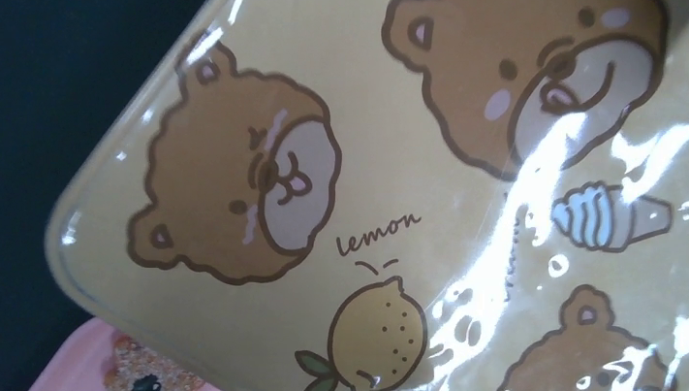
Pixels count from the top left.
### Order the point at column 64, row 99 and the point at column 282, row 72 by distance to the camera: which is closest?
The point at column 282, row 72

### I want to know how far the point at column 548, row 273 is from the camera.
12.3 centimeters

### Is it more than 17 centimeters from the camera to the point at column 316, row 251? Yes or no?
No

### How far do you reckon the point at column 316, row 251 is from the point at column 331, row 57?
5.2 centimeters

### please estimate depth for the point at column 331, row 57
11.1 centimeters

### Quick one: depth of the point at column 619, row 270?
12.5 centimeters

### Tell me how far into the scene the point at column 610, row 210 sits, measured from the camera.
12.4 centimeters

